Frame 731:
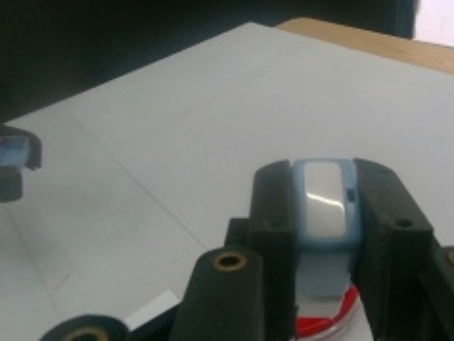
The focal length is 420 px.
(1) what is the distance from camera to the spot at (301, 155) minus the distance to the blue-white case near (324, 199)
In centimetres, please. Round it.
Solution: Roughly 25 centimetres farther from the camera.
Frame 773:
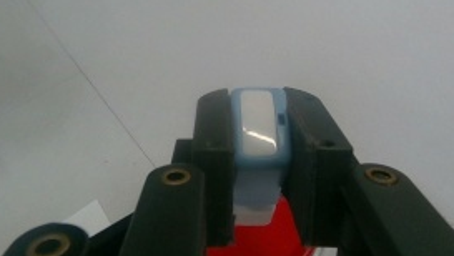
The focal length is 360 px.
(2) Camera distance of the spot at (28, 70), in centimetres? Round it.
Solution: 26 centimetres from the camera.
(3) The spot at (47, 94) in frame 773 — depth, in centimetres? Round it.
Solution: The depth is 24 centimetres.
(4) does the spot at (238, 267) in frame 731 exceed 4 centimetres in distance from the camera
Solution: Yes
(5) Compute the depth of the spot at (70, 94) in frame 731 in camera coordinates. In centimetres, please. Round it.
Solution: About 119 centimetres.
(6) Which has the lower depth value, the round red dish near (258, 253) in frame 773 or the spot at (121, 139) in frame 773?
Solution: That's the round red dish near (258, 253) in frame 773.
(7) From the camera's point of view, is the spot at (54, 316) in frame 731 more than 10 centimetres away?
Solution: Yes
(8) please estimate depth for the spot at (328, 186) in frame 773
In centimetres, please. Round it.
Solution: The spot at (328, 186) in frame 773 sits about 8 centimetres away.
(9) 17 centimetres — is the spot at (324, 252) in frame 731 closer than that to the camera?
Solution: Yes
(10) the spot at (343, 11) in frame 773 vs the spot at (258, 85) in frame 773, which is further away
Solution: The spot at (343, 11) in frame 773 is further away.
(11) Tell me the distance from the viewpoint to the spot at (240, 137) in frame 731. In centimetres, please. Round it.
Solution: Looks like 38 centimetres.
